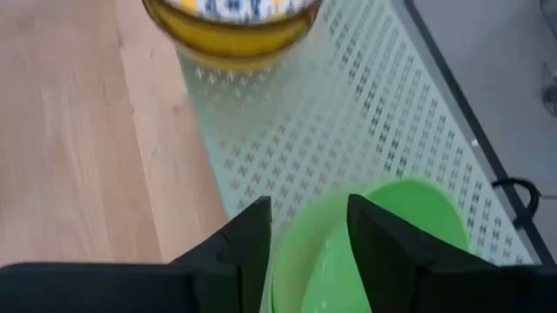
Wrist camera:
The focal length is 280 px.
In the left-right direction, the patterned bowl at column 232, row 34 is displaced from the claw by 4 cm to the left.
On the wrist cam picture, the patterned bowl is away from where the fingers aim, vertically, by 6 cm up.
Looking down the gripper's axis, the fingertips are behind the patterned bowl by 7 cm.
